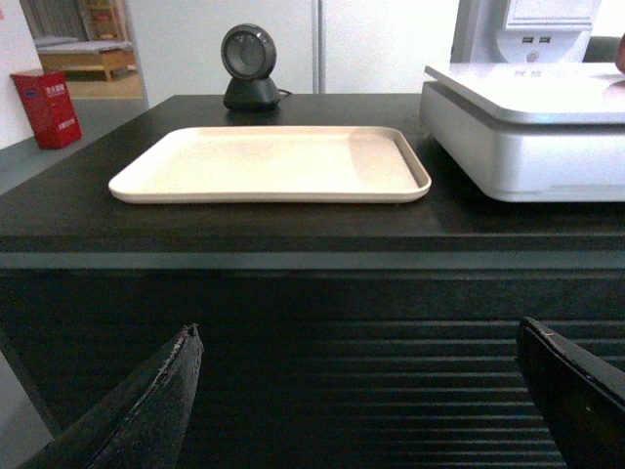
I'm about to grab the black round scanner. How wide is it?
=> 8.4 cm
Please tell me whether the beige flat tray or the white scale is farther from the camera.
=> the beige flat tray
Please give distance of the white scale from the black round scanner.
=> 50.6 cm
